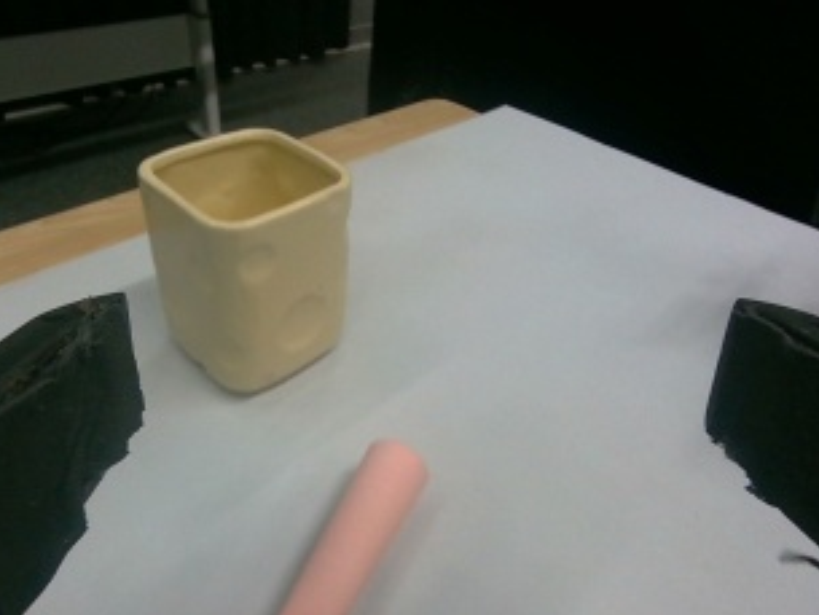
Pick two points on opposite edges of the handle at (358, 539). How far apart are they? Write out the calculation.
True size ~ 2.4 cm
Endpoints: (327, 522), (381, 552)
Size in the image = sqrt((381 - 327)**2 + (552 - 522)**2) = 62 px
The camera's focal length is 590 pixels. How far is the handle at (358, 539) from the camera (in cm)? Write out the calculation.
Distance from the camera = focal length * true size / size in the image = 590 * 2.4 / 62 = 22.8 cm
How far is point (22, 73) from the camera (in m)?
1.487
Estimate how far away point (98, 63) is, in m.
1.588
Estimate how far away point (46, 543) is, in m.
0.069
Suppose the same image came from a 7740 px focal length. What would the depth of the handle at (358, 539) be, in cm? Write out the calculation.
Distance from the camera = focal length * true size / size in the image = 7740 * 2.4 / 62 = 299.6 cm
